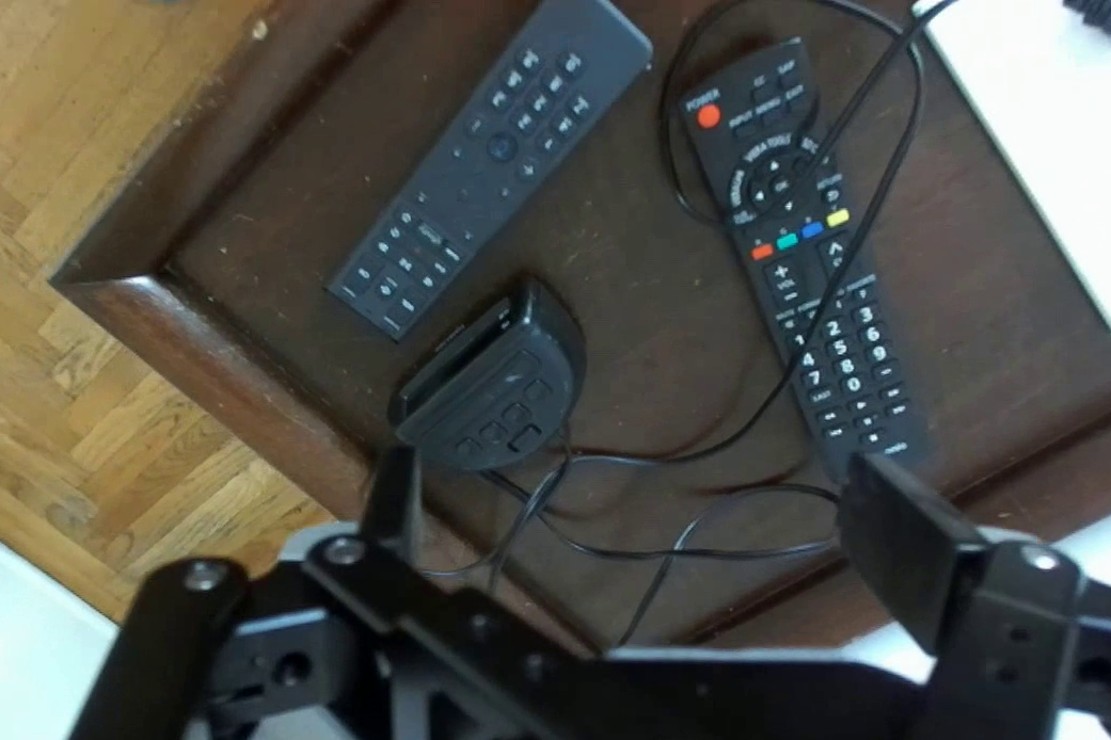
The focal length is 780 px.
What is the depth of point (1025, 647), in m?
0.088
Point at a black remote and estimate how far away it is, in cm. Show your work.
Pixel: (575, 57)
Edge pixels: (448, 127), (526, 198)
Apparent size = √((526 - 448)² + (198 - 127)²) = 105 px
Physical size ≈ 4.4 cm
Distance = focal length × physical size / apparent size = 780 × 4.4 / 105 = 32.7 cm
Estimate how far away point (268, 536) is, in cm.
140.3
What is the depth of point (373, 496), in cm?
13.5
